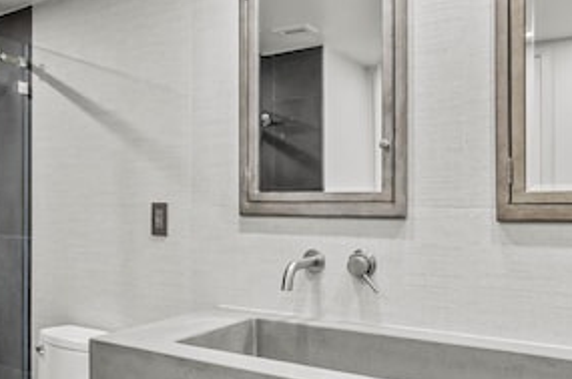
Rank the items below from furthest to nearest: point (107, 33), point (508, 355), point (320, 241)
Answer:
point (107, 33), point (320, 241), point (508, 355)

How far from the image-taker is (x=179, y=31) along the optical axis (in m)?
2.22

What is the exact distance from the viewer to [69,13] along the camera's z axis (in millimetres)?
2540

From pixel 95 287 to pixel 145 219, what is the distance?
40 cm

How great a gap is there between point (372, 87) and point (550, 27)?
46 cm

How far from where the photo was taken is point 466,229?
171 centimetres

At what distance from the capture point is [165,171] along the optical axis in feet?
7.35

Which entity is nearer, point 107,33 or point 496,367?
point 496,367

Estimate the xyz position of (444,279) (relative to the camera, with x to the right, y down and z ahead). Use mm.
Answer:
(423, 252, 1733)

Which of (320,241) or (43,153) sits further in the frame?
(43,153)

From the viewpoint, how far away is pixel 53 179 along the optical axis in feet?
8.39

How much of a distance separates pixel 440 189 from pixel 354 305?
423 millimetres

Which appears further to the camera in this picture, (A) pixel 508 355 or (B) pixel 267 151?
(B) pixel 267 151

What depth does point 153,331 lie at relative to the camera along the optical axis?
1588 mm

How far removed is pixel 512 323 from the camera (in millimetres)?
1642

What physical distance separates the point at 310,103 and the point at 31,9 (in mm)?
1553

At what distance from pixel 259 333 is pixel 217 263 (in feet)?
1.03

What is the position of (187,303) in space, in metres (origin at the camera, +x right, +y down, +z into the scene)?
(-0.37, 0.42, 2.16)

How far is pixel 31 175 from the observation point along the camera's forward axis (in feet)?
8.66

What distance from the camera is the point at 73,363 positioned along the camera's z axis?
7.38 ft

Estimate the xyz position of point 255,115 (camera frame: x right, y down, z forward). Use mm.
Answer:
(-111, -244, 2035)

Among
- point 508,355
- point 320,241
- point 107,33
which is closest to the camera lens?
point 508,355

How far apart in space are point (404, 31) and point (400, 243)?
1.99 ft
